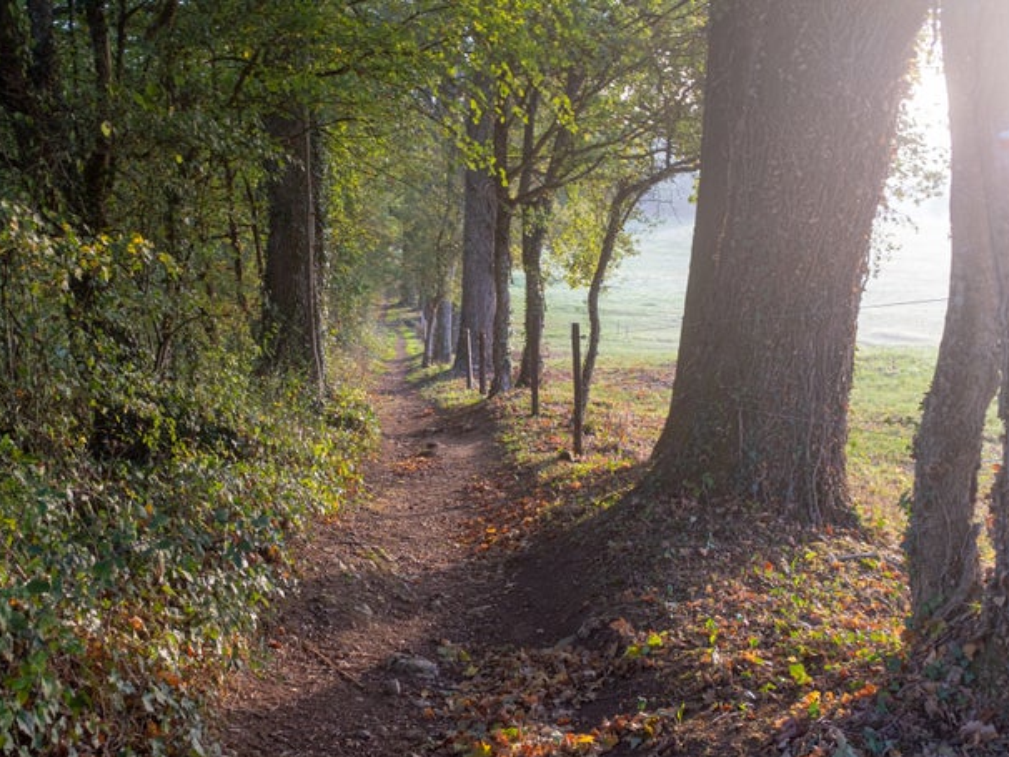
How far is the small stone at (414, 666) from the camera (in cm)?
645.1
